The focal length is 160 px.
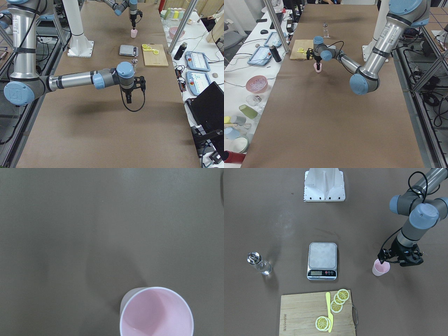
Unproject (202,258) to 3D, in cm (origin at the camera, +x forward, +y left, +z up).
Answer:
(26.5, -14.7, -0.8)

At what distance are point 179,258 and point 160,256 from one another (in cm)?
3.1

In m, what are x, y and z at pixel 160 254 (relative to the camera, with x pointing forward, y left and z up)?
(0.261, -0.078, -0.003)

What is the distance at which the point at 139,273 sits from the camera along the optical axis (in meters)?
0.255

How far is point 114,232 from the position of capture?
0.260 m

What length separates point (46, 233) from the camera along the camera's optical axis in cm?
25.3

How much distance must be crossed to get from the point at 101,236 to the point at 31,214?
0.376 ft

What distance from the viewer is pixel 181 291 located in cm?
25.7

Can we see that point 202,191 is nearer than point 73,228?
No

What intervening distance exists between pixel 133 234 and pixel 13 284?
7.81 inches

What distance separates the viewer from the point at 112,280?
9.90 inches

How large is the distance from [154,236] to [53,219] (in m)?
0.162

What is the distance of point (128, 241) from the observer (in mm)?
260

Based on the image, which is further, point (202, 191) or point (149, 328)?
point (202, 191)

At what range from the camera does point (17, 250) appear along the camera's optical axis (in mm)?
247

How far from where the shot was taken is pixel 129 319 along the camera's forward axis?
24.3cm

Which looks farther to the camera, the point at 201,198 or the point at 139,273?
the point at 201,198

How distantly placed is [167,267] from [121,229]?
0.307ft

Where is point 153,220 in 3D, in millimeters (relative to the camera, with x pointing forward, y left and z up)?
(267, -67, 53)

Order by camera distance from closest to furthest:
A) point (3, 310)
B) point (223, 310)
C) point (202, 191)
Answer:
point (3, 310)
point (223, 310)
point (202, 191)

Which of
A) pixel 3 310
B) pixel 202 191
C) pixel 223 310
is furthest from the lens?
pixel 202 191

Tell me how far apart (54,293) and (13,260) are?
0.079m

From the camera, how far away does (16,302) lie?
23.8cm
